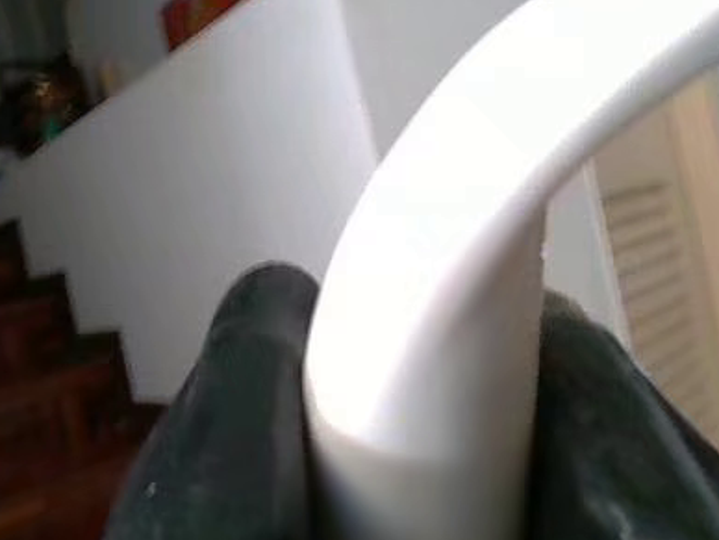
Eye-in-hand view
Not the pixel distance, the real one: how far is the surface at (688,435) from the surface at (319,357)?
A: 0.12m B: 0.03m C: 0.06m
B
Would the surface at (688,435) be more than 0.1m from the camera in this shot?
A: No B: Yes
A
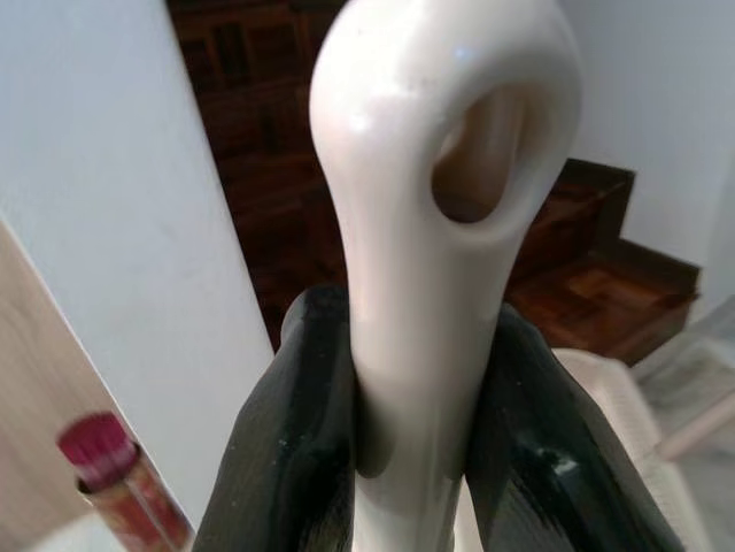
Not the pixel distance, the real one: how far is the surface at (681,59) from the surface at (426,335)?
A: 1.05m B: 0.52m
A
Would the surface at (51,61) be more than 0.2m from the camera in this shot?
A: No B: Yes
B
